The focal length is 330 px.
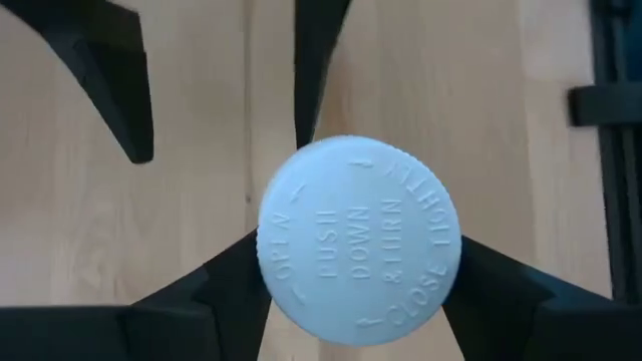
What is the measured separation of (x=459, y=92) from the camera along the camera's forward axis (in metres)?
0.215

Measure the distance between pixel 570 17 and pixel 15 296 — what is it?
42.4 cm

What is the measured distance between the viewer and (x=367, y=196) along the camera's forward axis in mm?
81

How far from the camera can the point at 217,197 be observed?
0.221 meters

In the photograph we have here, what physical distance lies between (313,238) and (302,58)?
7.5 centimetres

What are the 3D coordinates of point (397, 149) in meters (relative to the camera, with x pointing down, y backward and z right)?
(-0.008, -0.082, 0.019)

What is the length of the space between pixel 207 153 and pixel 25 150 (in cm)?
13.6

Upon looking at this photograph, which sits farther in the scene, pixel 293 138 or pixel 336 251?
pixel 293 138

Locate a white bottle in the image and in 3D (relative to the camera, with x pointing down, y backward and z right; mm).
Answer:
[360,241], at (14, -80, 9)

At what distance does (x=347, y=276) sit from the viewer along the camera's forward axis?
0.261 feet

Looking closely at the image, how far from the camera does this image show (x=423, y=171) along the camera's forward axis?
81mm

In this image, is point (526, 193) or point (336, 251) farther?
point (526, 193)

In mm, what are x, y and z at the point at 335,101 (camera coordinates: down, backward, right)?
(-55, -220, 8)

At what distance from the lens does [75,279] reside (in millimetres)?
223

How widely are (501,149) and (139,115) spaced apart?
210mm

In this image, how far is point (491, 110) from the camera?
212 millimetres

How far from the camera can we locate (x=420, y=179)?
81 mm

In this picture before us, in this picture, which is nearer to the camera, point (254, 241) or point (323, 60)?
point (254, 241)
